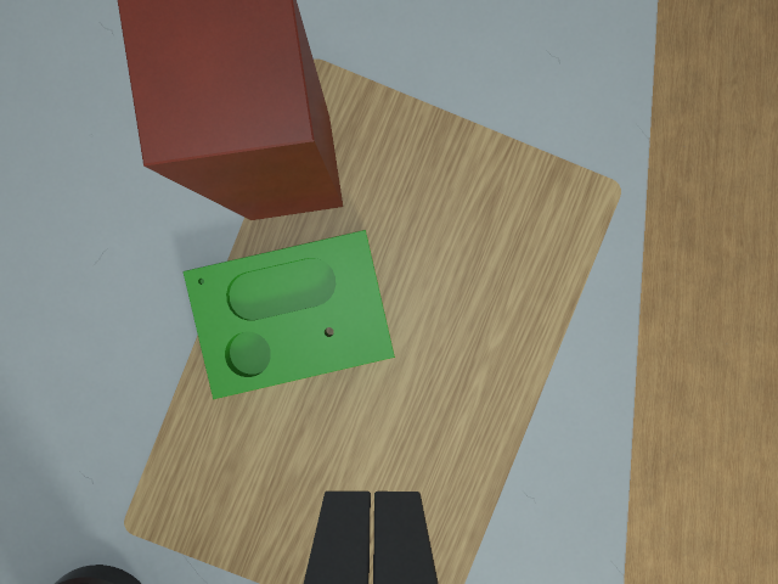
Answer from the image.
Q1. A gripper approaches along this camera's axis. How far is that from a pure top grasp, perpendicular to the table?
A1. Approximately 1°

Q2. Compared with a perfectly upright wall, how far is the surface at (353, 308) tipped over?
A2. Approximately 90°

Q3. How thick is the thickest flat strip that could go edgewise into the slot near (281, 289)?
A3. Approximately 0.04 m

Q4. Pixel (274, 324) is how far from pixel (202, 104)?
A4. Approximately 0.20 m

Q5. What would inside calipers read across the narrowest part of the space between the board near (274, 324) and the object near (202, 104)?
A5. Approximately 0.02 m

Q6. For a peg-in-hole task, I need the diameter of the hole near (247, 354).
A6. Approximately 0.03 m

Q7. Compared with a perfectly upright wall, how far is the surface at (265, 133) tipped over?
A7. Approximately 90°

